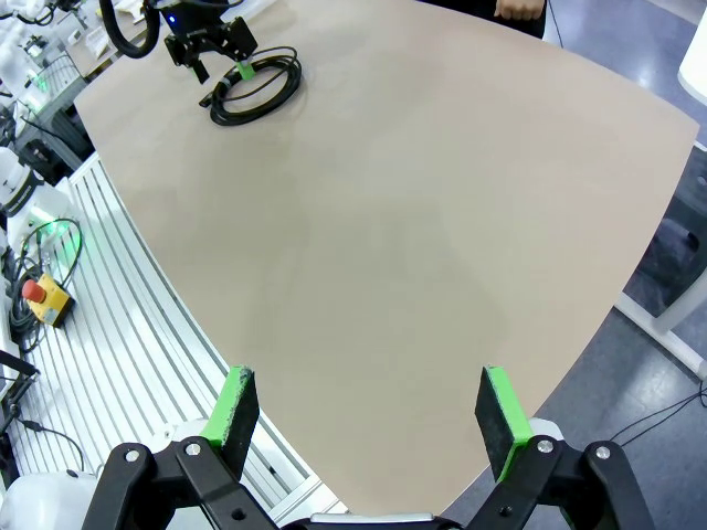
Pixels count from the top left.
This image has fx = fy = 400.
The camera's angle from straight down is 32°.
